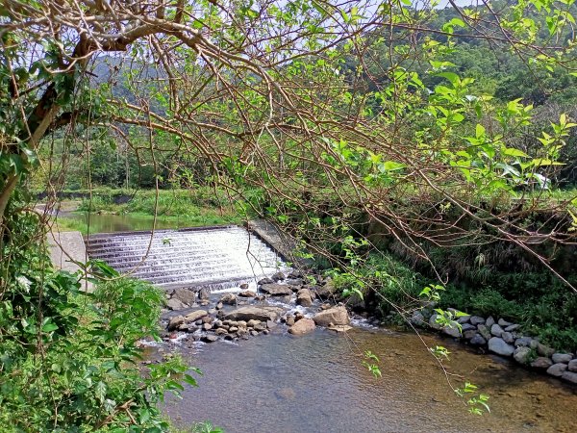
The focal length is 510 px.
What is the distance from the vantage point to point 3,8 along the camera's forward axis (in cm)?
122

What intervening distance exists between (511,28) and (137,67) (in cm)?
218

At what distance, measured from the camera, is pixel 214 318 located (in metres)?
8.10

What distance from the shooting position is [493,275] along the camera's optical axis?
816 cm

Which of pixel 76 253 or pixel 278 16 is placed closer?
pixel 278 16

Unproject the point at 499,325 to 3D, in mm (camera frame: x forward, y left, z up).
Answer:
(7371, -3035, -1569)

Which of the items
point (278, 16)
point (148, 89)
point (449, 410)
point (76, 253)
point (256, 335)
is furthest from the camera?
point (76, 253)

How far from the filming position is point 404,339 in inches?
295

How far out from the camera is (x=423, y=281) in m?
8.97

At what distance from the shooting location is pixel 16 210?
1974 mm

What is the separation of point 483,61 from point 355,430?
587 inches

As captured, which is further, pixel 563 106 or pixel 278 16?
pixel 563 106

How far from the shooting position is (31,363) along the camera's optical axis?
2.64 metres

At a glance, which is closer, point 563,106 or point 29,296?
point 29,296

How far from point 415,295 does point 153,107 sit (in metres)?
6.72

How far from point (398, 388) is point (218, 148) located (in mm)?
4173

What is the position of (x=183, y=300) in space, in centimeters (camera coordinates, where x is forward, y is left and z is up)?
(885, 182, -145)

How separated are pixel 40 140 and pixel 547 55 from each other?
5.89 ft

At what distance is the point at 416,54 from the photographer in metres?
1.75

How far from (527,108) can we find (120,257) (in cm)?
1032

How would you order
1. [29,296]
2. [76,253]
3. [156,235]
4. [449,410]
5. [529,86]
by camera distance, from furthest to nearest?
[529,86], [156,235], [76,253], [449,410], [29,296]

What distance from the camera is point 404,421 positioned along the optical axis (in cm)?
507

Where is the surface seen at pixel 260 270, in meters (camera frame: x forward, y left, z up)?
(10.84, 0.60, -1.15)
